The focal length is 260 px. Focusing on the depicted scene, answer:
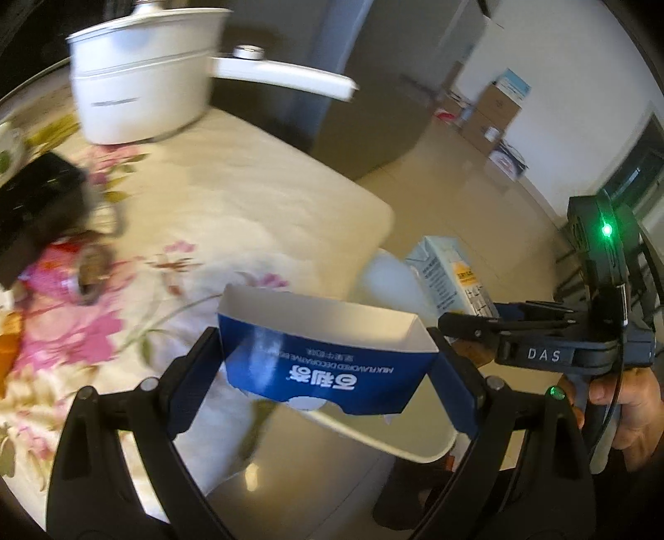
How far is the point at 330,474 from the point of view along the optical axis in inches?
14.27

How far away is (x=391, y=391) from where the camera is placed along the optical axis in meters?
0.10

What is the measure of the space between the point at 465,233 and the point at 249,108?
889 mm

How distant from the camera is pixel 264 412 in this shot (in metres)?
0.15

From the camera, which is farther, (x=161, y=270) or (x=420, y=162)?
(x=420, y=162)

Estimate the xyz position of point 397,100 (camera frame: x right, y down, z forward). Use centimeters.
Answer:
(19.9, -41.7, 54.3)

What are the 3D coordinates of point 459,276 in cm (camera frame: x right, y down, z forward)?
(11.2, 1.2, 18.4)

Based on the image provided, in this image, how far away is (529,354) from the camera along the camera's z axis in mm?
96

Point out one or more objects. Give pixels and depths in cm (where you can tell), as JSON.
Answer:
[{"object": "cream floral cloth", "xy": [233, 200], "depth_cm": 24.1}, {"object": "pink crushed can", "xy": [71, 274]}, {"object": "white lidded pot", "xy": [141, 83], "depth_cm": 17.7}]

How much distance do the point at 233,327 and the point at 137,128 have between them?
0.982 ft

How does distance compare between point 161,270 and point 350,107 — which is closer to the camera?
point 161,270

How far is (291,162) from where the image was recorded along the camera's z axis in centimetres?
30.2

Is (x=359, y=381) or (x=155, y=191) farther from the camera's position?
(x=155, y=191)

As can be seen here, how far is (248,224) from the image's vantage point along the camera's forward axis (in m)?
0.23

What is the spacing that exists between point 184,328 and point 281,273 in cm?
9.1

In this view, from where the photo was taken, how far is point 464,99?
1.66 m

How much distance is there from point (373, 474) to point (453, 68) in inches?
48.65

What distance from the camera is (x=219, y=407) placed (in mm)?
138
